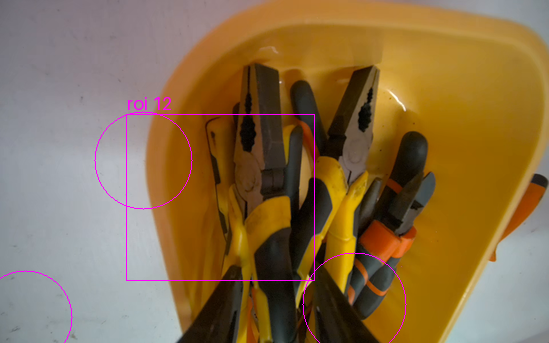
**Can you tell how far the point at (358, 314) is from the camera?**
6.6 inches

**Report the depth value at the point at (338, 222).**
4.2 inches

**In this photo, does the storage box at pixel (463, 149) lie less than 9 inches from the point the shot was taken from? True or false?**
True

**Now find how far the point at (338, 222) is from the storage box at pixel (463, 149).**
3.3 inches

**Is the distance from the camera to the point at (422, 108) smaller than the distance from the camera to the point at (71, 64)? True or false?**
False

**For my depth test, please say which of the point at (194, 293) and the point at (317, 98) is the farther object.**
The point at (317, 98)

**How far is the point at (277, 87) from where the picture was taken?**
3.2 inches

